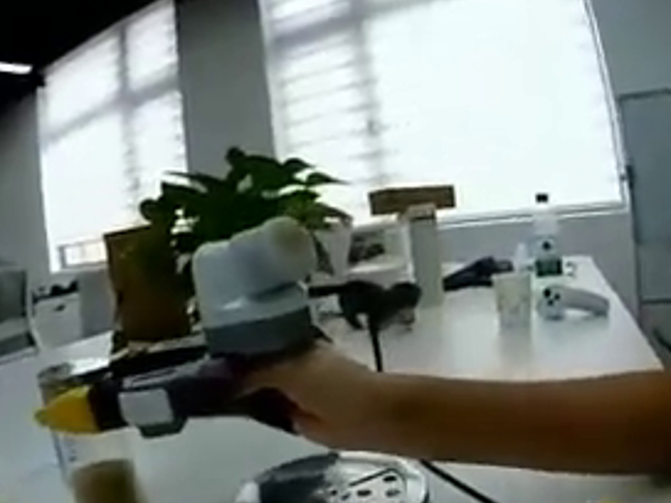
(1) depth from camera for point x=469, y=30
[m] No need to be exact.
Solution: 2.27 m from the camera.
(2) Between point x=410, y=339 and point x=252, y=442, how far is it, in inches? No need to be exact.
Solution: Estimated: 17 in.
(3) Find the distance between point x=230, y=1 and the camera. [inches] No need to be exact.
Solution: Roughly 111 in.
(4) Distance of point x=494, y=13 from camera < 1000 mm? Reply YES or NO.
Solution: NO
